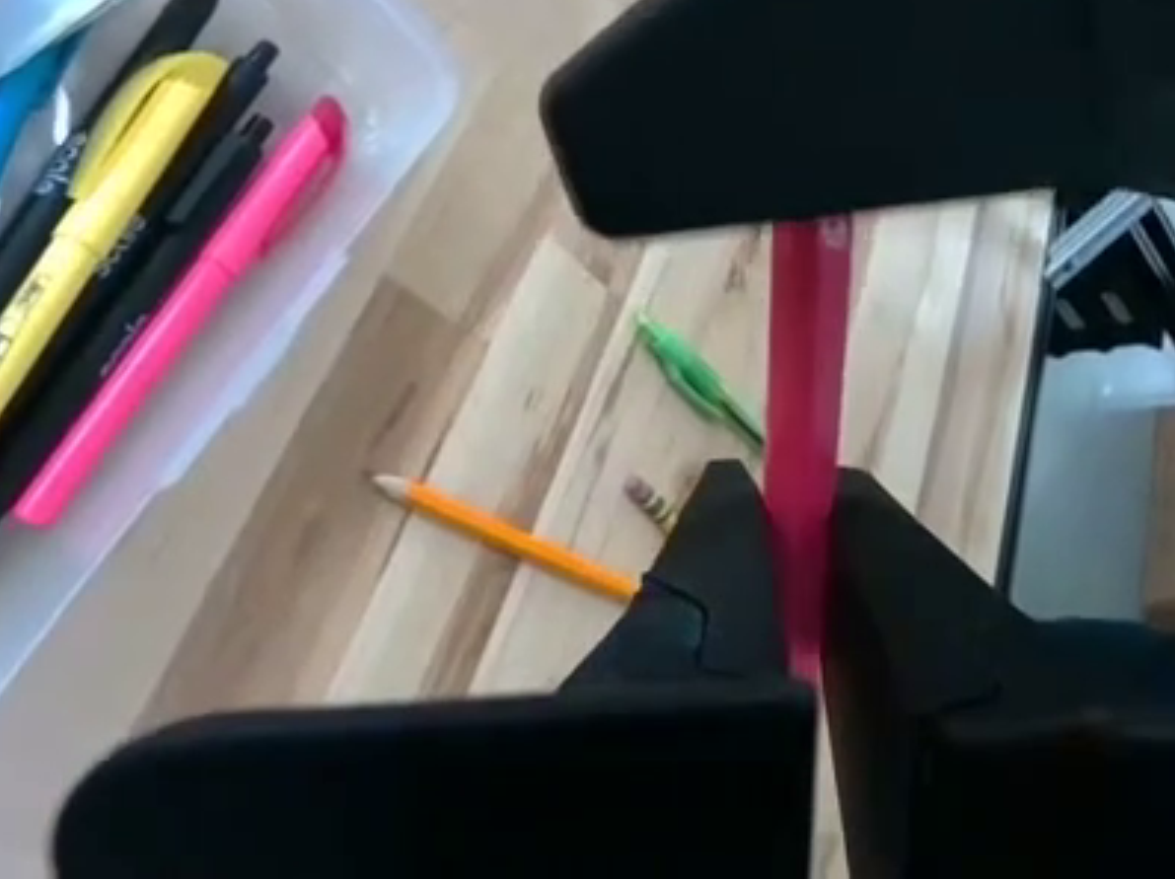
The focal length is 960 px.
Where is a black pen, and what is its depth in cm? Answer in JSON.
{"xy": [31, 430], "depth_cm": 21.4}
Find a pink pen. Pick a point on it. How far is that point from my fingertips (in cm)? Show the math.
Where the fingertips would meet: at (820, 522), depth: about 11.0 cm
Pink pen: at (294, 173), depth: about 26.6 cm
Ahead = object depth - fingertip depth = 26.6 - 11.0 = 15.6 cm
Right of the fingertips: about -13.2 cm
Down from the fingertips: about -7.0 cm
Distance = sqrt(ahead^2 + right^2 + down^2) = sqrt(15.6^2 + (-13.2)^2 + (-7.0)^2) = 21.6 cm
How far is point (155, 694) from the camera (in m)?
0.235
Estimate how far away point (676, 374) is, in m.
0.379
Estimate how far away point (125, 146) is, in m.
0.229
